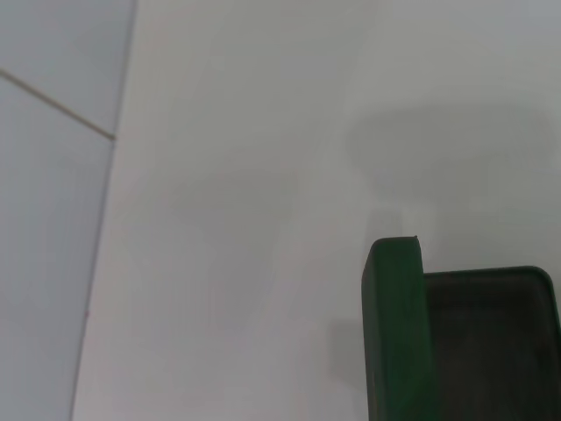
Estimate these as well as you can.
Operator: How far apart, point to point, are point (296,382) and point (237,247) (cm)?
Robot: 10.2 centimetres
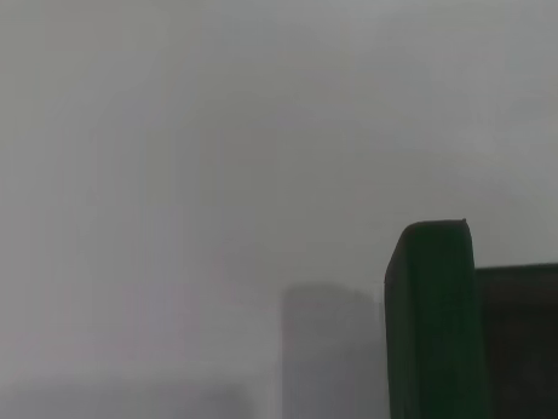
Operator: How far apart, point to point, are point (157,119) and point (36,63) (cm)?
Robot: 6.1 centimetres
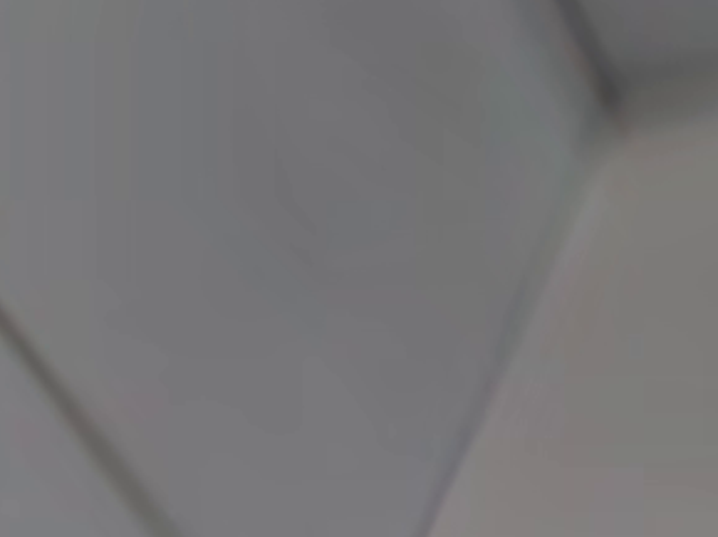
Operator: How far apart, point to point, are point (189,513) and point (503,33) (cm)?
Robot: 32.6 centimetres
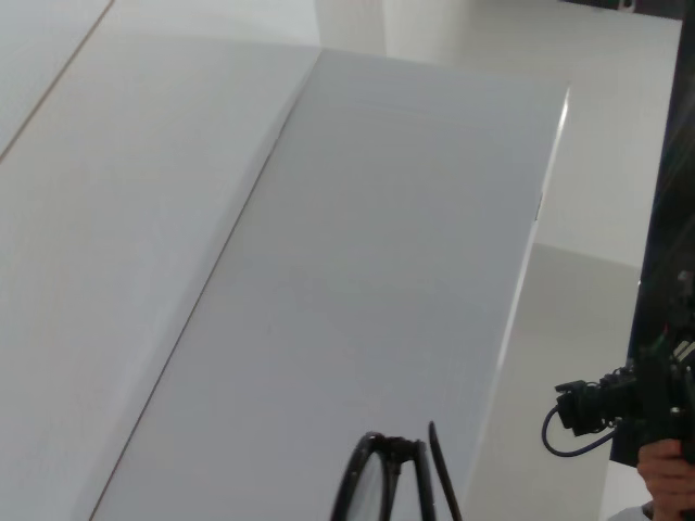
Operator: How far apart, point to point, are point (681,214) and point (113,87) (cm)?
Robot: 420.4 centimetres
